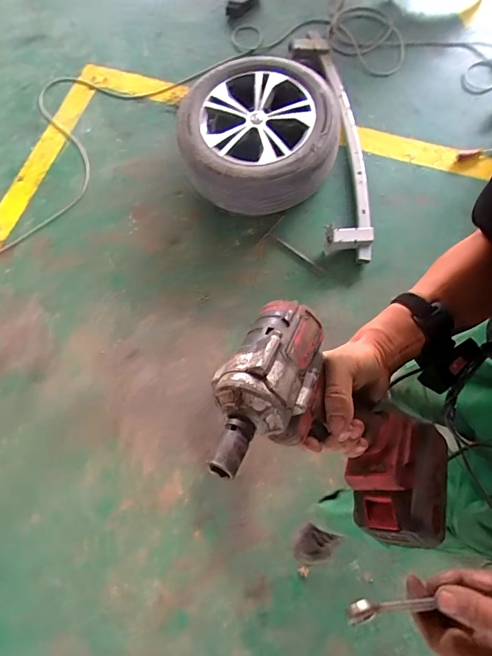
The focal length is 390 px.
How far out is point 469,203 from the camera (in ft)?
5.144

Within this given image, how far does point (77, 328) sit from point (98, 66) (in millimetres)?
1264

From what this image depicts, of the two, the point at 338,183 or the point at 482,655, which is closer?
the point at 482,655

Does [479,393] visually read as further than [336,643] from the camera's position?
No

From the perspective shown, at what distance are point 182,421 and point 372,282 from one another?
2.858 ft

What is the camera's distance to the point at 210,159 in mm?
1430

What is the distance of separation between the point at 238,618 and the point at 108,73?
224.1cm

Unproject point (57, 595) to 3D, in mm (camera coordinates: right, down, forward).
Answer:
(-634, 901, 1306)

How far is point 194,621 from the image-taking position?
3.922 ft

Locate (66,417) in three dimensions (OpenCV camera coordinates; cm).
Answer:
(-68.3, 33.9, 147.7)

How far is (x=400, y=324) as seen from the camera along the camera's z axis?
40.4 centimetres

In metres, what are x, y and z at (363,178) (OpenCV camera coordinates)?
(0.471, -0.598, 1.550)

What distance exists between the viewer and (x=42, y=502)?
1394mm

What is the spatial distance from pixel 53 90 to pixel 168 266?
112.2 cm

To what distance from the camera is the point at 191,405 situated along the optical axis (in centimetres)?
134.6

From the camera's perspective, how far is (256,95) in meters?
1.537

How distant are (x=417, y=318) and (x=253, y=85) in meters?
1.495

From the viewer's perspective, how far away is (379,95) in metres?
1.676

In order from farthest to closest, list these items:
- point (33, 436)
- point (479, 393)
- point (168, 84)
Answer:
point (168, 84) → point (33, 436) → point (479, 393)

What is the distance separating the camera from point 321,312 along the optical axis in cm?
147.2

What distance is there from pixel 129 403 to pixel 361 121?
1492mm

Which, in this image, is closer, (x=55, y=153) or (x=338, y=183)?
(x=338, y=183)

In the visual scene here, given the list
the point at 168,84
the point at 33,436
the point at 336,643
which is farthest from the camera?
the point at 168,84
